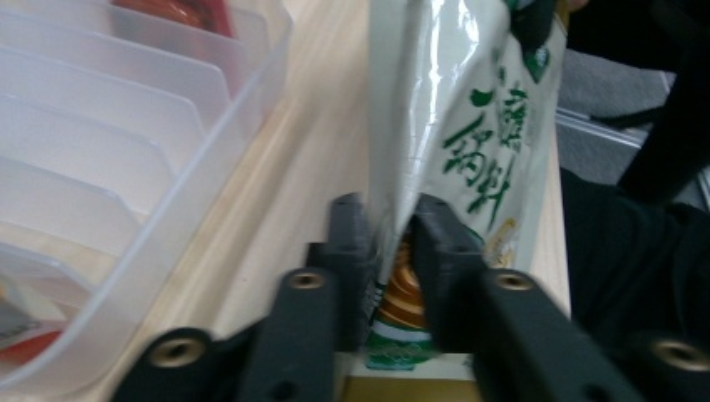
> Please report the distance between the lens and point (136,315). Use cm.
Roughly 14.9 centimetres
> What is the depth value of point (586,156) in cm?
Roughly 128.3 centimetres
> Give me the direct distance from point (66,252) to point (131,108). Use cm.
Roughly 7.5 centimetres
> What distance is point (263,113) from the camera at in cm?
Roughly 22.7 centimetres
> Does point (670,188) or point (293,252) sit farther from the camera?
Point (670,188)
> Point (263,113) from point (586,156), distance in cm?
Roughly 137.8 centimetres
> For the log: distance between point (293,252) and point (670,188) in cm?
Roughly 40.6 centimetres
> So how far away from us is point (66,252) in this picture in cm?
Roughly 17.1 centimetres
